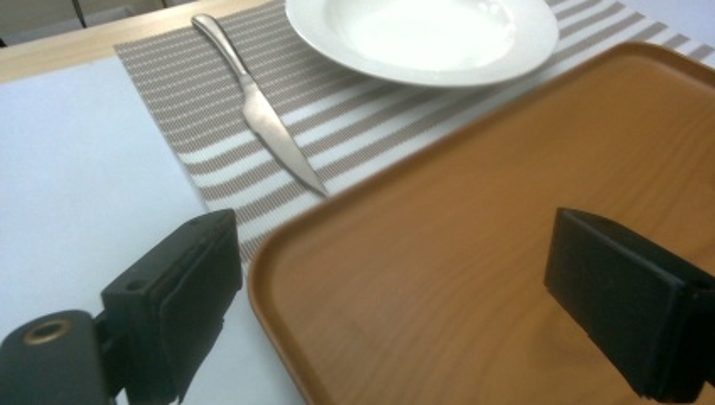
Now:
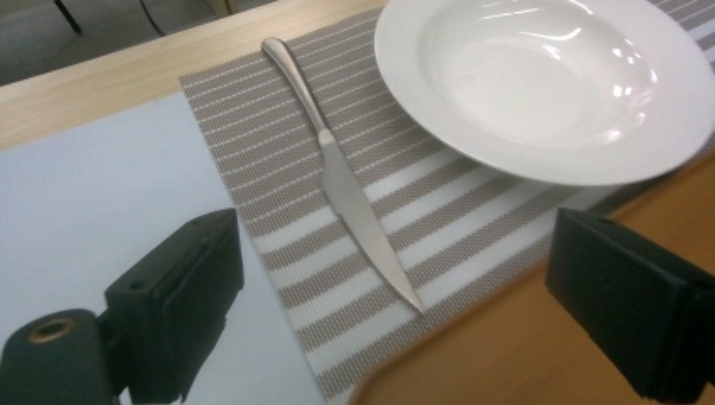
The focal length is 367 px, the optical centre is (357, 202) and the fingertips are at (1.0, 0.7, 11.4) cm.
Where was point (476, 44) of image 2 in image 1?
[376, 10]
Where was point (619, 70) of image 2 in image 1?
[487, 17]
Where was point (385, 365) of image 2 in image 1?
[285, 227]
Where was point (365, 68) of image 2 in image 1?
[284, 34]
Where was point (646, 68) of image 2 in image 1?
[505, 12]
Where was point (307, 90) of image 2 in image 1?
[232, 50]
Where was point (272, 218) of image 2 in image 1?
[196, 141]
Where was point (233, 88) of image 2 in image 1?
[165, 52]
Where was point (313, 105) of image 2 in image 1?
[237, 60]
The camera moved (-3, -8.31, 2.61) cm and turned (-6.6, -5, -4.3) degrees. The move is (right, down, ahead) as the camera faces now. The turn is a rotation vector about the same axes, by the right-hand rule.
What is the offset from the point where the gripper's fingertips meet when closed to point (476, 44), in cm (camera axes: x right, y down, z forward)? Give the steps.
In image 1: (376, 10)
Lens distortion: small
Without the rotation = (376, 10) rotated by (6.6, 5, 4.3) degrees = (428, -47)
Parallax in y = -47 − 44 = -91 px
Pixels from centre = -47 − 202 = -249 px
Depth = (focal length × move down − pixels from centre × move ahead) ÷ parallax = (367 × (-8.31) − (-249) × 2.61) ÷ (-91) = (-3049.77 − (-649.89)) ÷ (-91) = -2399.88 ÷ (-91) = 26.4 cm
Right of the camera = (x − centre x) × depth ÷ focal length = (476 − 357) × 26.4 ÷ 367 = 8.6 cm
Down from the camera = (y − centre y) × depth ÷ focal length = (44 − 202) × 26.4 ÷ 367 = -11.4 cm
From the fingertips = (right, down, depth) − fingertips = (8.6, -11.4, 26.4) − (1.0, 0.7, 11.4) = (7.6, -12.1, 15.0) cm
If I closed now, would that point be between the fingertips? no
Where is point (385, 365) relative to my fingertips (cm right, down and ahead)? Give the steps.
In image 1: (285, 227)
Lens distortion: small
Without the rotation = (285, 227) rotated by (6.6, 5, 4.3) degrees = (318, 180)
Parallax in y = 180 − 365 = -185 px
Pixels from centre = 180 − 202 = -22 px
Depth = (focal length × move down − pixels from centre × move ahead) ÷ parallax = (367 × (-8.31) − (-22) × 2.61) ÷ (-185) = (-3049.77 − (-57.42)) ÷ (-185) = -2992.35 ÷ (-185) = 16.2 cm
Right of the camera = (x − centre x) × depth ÷ focal length = (385 − 357) × 16.2 ÷ 367 = 1.2 cm
Down from the camera = (y − centre y) × depth ÷ focal length = (365 − 202) × 16.2 ÷ 367 = 7.2 cm
From the fingertips = (right, down, depth) − fingertips = (1.2, 7.2, 16.2) − (1.0, 0.7, 11.4) = (0.2, 6.5, 4.8) cm
If I closed now, would that point be between the fingertips? no
